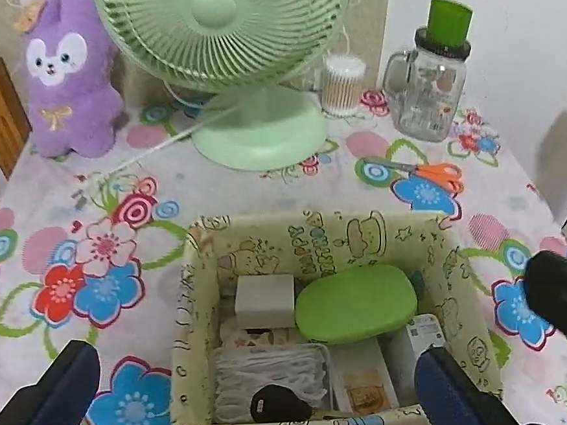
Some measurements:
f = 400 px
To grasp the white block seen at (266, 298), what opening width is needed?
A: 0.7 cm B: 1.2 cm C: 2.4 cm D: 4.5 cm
D: 4.5 cm
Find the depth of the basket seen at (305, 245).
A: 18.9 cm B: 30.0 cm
B: 30.0 cm
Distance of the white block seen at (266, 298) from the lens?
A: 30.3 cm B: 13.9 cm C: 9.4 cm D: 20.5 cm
A: 30.3 cm
